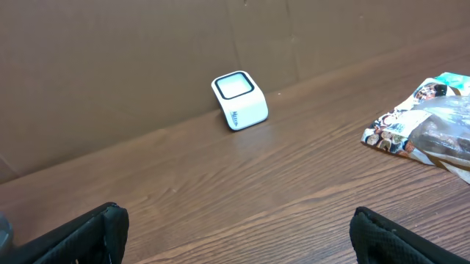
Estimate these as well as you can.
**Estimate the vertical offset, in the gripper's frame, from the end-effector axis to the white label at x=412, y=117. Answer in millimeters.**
down 53 mm

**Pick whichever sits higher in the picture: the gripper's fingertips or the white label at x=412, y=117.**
the white label at x=412, y=117

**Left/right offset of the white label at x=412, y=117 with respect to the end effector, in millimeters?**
right 244 mm

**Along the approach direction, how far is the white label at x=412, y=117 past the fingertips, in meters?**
~0.233 m

